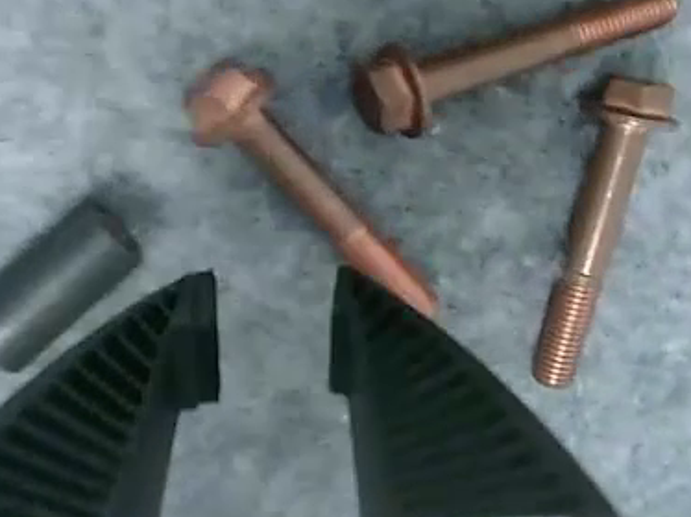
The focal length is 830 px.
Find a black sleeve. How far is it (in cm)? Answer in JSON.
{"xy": [48, 283], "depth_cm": 16.1}
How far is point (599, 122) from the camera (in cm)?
19.0
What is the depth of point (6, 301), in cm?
16.2
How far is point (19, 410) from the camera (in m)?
0.09
